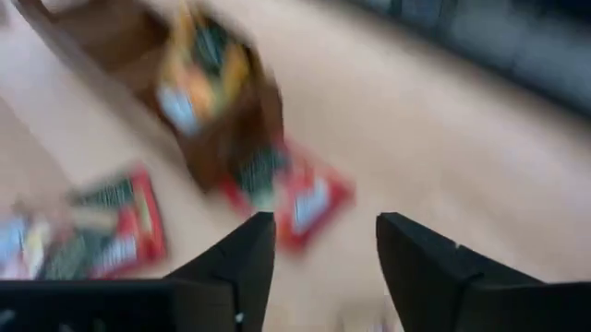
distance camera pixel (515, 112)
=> Approximately 255 mm
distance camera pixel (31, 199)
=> Approximately 206 mm
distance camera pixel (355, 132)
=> Approximately 240 mm
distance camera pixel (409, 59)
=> Approximately 289 mm
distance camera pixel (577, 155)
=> Approximately 231 mm
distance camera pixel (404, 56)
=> Approximately 291 mm
